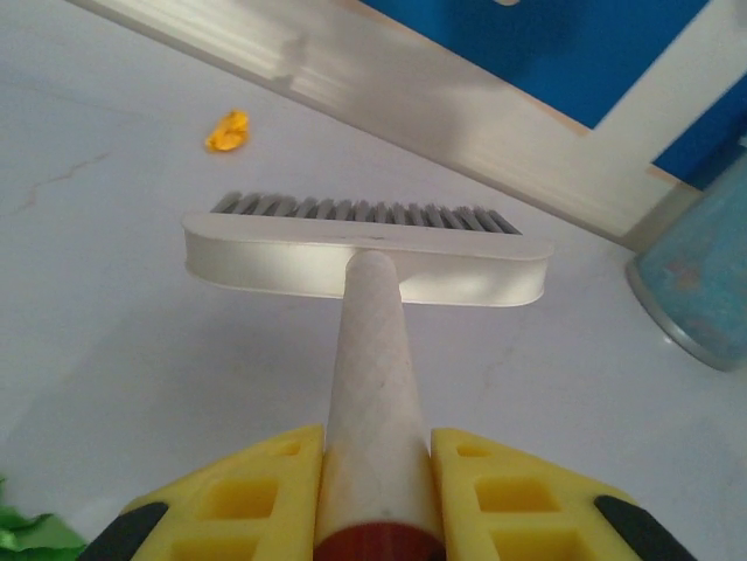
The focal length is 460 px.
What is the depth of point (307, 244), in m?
0.174
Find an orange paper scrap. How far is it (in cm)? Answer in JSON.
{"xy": [228, 129], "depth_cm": 43.2}
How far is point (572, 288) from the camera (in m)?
0.589
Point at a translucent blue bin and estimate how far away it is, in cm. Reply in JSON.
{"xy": [700, 281], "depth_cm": 59.2}
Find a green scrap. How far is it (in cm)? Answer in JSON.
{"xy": [23, 532], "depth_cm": 19.0}
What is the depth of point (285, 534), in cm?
6.1
